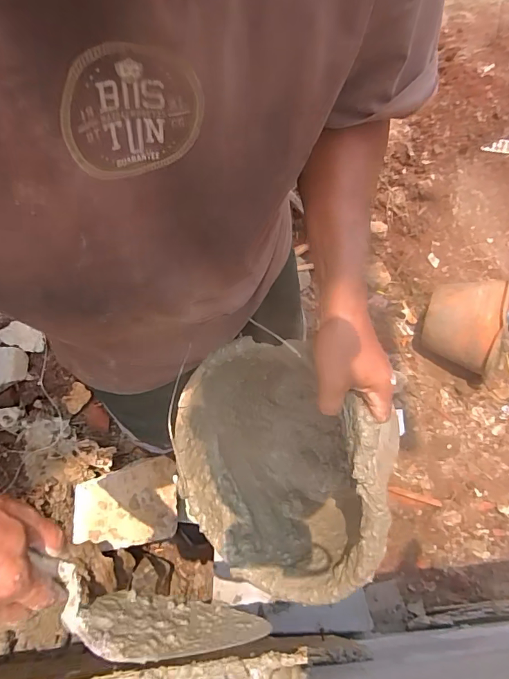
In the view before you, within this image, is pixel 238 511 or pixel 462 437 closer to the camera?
pixel 238 511

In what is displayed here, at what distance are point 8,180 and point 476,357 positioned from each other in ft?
3.947

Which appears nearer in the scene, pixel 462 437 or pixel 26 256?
pixel 26 256

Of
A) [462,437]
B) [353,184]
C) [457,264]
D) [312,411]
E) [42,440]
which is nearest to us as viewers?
[353,184]

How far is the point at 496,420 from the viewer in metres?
1.197

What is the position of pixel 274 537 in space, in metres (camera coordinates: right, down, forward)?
(0.026, 0.254, 0.558)

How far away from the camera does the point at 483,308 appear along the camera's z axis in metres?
1.139

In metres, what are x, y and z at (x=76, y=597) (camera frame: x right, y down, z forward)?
(-0.146, 0.211, 0.356)

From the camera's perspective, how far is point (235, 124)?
255mm

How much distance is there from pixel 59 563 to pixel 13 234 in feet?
0.870

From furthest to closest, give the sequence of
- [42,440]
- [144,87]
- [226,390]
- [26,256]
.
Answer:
[42,440] → [226,390] → [26,256] → [144,87]

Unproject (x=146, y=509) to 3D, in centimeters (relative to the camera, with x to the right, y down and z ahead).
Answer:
(-22.8, 36.1, 92.3)

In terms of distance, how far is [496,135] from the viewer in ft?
4.732

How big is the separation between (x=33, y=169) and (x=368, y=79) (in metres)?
0.232

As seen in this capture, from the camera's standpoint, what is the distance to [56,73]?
188 millimetres

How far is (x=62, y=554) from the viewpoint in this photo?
355 mm

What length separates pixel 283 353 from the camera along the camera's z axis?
18.59 inches

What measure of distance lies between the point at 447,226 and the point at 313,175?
4.023 feet

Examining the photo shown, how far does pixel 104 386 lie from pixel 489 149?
1489 millimetres

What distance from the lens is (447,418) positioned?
1.213m

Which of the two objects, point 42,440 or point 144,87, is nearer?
point 144,87

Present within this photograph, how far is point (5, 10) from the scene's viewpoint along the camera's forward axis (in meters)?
0.163

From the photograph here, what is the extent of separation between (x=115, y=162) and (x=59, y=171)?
3.3 centimetres
